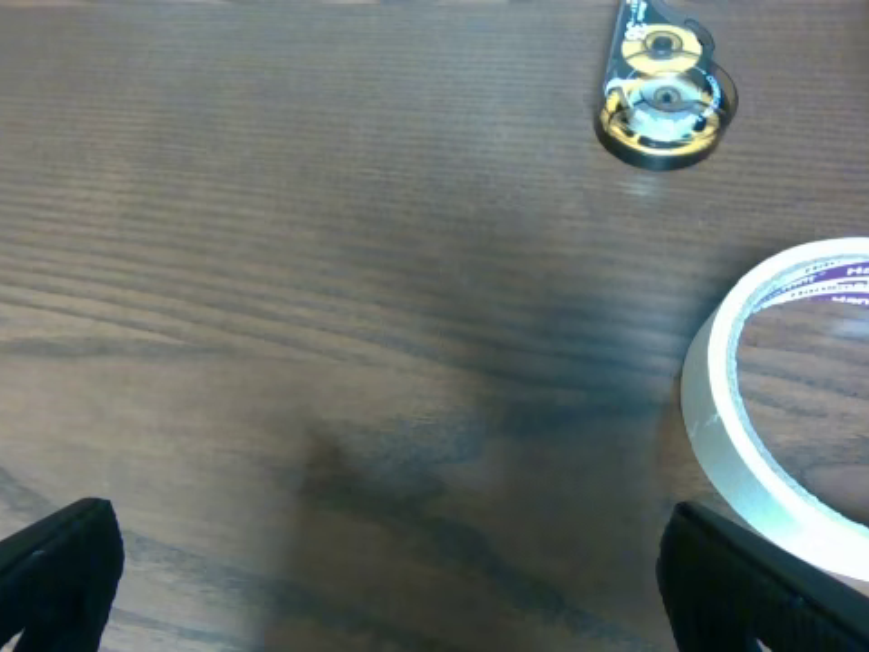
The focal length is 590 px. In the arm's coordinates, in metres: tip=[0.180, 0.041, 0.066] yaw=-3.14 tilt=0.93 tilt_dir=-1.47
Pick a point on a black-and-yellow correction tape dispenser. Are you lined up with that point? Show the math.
Black-and-yellow correction tape dispenser: at (667, 89)
Spot straight below the gripper: (417, 571)
Gap right in the picture ≈ 0.095 m
Gap up in the picture ≈ 0.162 m
Picture right, in the arm's axes = (cos(yaw), sin(yaw)) = (cos(-3.14), sin(-3.14)) = (-1.000, -0.002)
Picture up, in the arm's axes = (-sin(yaw), cos(yaw)) = (0.002, -1.000)
Move = gap right × picture right + gap up × picture up = 0.095 × (-1.000, -0.002) + 0.162 × (0.002, -1.000) = (-0.095, -0.162) m
New position = tip + move = (0.180, 0.041) + (-0.095, -0.162) = (0.085, -0.121) m
Distance to move = √((-0.095)² + (-0.162)²) = 0.188 m
Lined up (within 0.02 m)? 0.188 ≥ 0.02, so no
